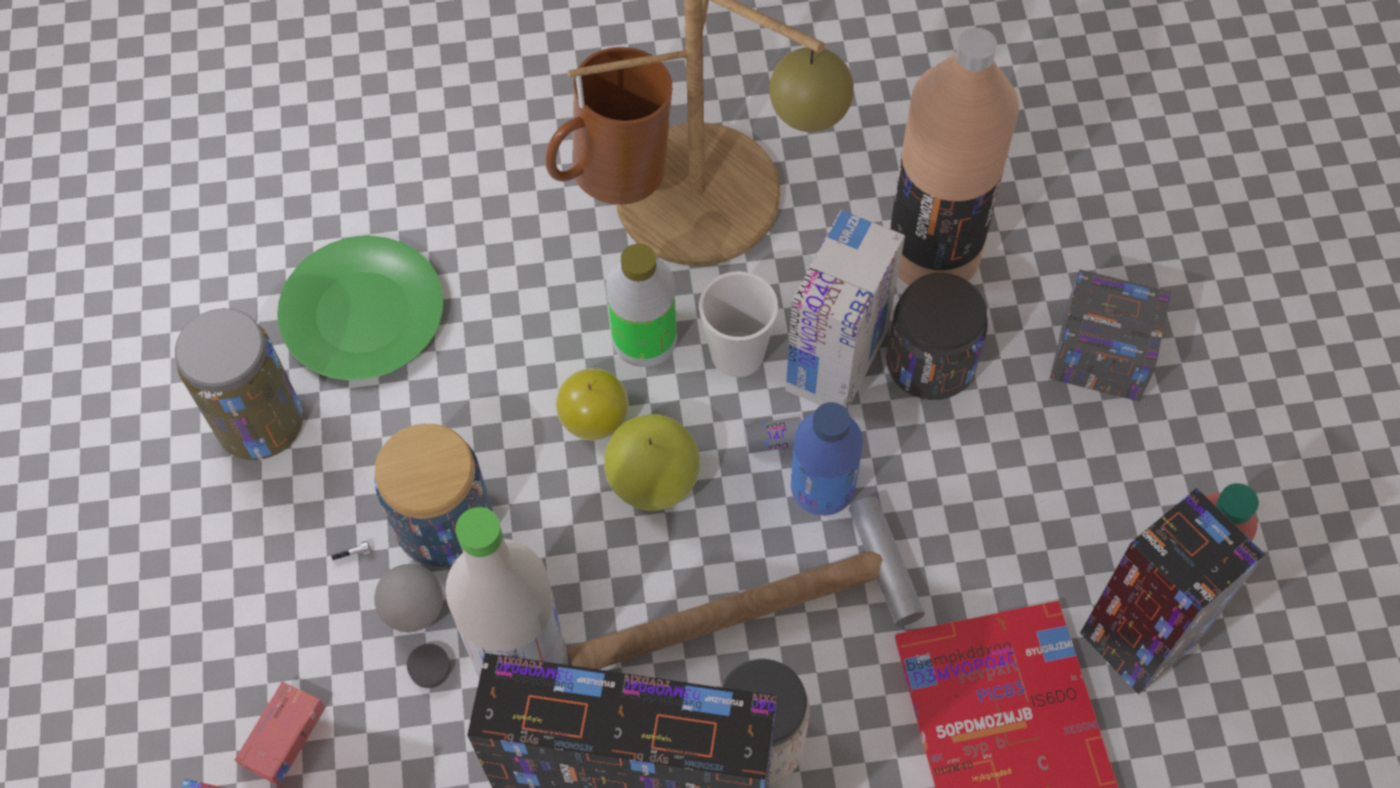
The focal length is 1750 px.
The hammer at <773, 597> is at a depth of 1.5 metres.
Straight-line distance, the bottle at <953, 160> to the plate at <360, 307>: 0.6 metres.
